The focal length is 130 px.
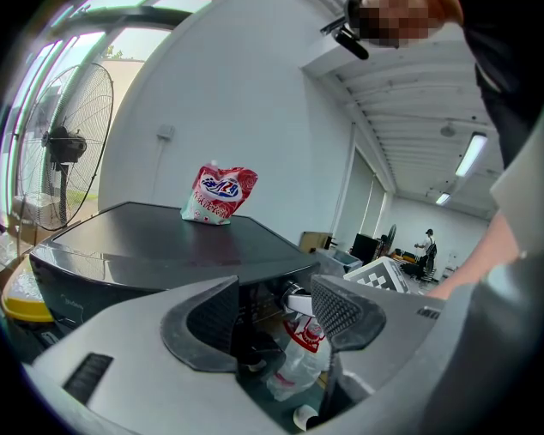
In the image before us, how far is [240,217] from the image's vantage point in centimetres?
65.5

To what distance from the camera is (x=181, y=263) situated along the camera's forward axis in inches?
7.09

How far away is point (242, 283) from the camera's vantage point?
0.585 feet

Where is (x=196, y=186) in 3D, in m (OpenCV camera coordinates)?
(-0.255, -0.103, 0.394)

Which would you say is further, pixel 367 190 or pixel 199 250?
pixel 367 190

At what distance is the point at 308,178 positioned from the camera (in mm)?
1246

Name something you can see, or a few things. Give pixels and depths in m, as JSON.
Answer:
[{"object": "red-and-white pouch", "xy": [220, 194], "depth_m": 0.402}]

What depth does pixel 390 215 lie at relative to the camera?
354.0cm

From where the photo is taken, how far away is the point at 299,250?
373 millimetres

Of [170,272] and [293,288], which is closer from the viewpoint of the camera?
[170,272]

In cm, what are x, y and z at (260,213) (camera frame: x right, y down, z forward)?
(-9.5, -3.5, 105.6)

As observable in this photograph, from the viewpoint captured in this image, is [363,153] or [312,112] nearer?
[312,112]

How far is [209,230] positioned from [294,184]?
961 millimetres

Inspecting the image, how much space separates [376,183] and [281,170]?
3.307m

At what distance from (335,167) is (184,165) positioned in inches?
62.58

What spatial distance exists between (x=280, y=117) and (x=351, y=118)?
4.396 ft

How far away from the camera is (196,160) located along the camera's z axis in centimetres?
71.1

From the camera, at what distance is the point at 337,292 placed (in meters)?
0.065
